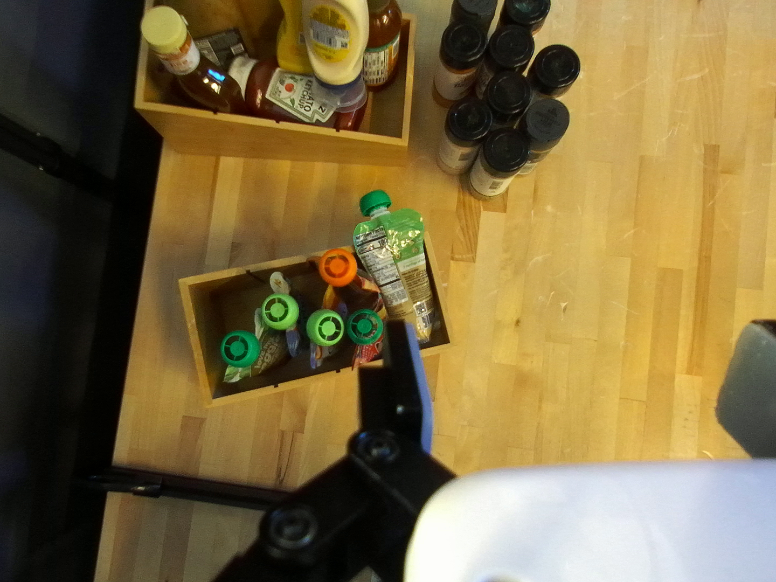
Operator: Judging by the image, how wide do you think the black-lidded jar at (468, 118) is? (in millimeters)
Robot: I'd say 39 millimeters.
